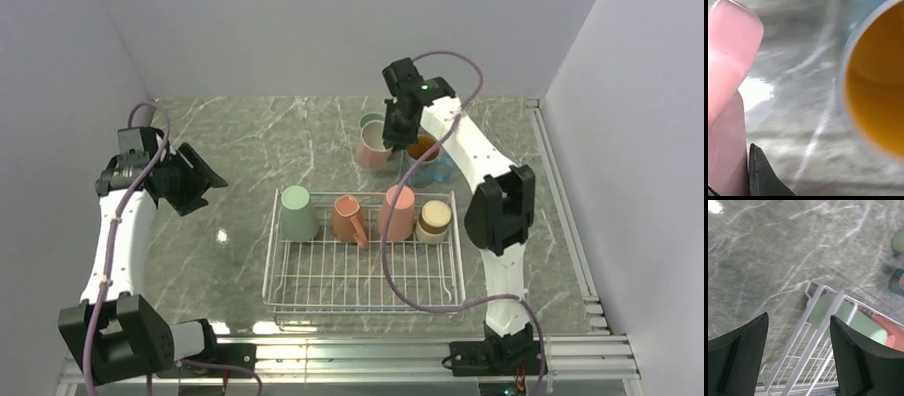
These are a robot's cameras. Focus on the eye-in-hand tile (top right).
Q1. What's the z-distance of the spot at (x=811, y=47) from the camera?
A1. 26.3 centimetres

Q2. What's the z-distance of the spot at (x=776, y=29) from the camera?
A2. 25.9 centimetres

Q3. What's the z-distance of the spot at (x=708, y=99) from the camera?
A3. 9.5 centimetres

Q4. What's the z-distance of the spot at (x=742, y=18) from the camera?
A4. 9.9 centimetres

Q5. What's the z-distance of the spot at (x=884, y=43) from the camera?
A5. 25.5 centimetres

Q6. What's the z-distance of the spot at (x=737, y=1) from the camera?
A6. 25.1 centimetres

